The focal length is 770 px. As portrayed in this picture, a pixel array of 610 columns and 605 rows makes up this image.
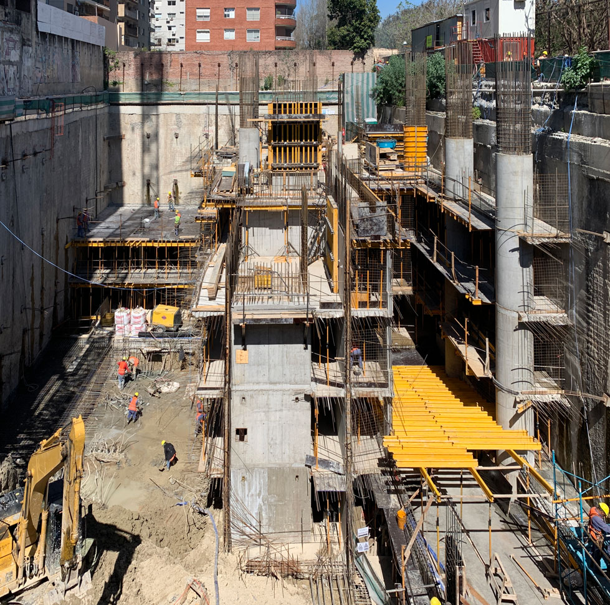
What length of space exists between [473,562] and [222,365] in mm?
7934

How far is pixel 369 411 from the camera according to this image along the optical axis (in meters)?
20.8

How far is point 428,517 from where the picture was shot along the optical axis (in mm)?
18938

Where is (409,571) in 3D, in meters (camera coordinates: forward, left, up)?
(15.99, -2.17, -5.56)

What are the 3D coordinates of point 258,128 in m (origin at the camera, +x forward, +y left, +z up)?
(28.42, 1.72, 6.41)

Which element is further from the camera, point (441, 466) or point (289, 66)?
point (289, 66)

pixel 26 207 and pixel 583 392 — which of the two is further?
pixel 26 207

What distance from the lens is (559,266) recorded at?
1978 centimetres

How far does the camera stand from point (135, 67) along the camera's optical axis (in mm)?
44812

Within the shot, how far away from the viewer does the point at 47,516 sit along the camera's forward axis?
1540 cm

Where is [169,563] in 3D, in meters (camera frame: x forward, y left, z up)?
(17.58, 3.09, -5.94)

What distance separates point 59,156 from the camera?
101 feet

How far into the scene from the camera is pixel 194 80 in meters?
45.2

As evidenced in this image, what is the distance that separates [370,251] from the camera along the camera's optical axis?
2133 centimetres

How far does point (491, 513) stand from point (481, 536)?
1.13m

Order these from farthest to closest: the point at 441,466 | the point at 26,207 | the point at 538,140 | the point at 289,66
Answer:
the point at 289,66, the point at 26,207, the point at 538,140, the point at 441,466

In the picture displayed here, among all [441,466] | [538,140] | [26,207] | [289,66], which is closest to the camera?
[441,466]

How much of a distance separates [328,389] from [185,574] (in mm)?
5362

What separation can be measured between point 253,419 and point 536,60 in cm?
1635

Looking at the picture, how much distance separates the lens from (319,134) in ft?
90.1

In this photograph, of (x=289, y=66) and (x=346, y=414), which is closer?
(x=346, y=414)

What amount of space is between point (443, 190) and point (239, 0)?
111 feet

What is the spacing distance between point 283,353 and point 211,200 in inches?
292
